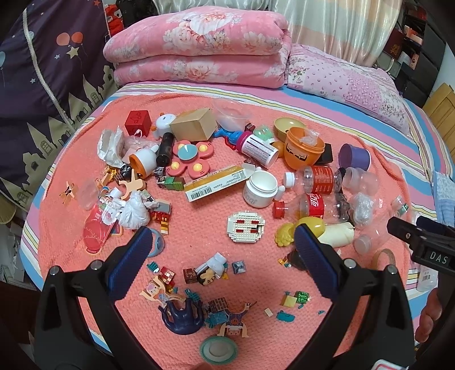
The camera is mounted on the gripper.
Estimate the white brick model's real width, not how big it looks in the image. 6.6 centimeters.
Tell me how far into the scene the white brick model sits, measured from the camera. 28.2 centimeters.
